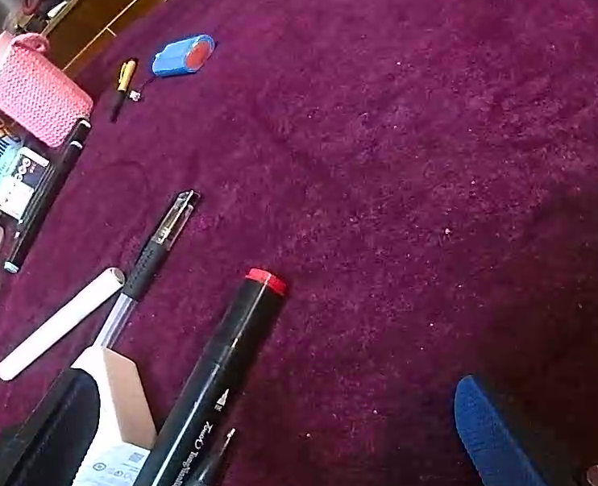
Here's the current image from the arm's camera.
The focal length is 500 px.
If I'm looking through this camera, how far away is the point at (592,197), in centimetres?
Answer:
About 12.4 centimetres.
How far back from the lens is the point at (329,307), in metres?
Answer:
About 0.166 metres.
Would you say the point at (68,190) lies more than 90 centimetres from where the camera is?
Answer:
No.
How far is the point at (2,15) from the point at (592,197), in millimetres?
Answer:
About 1667 millimetres.
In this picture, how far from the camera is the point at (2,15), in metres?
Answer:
About 1.240 metres.
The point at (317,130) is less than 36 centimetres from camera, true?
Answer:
Yes.
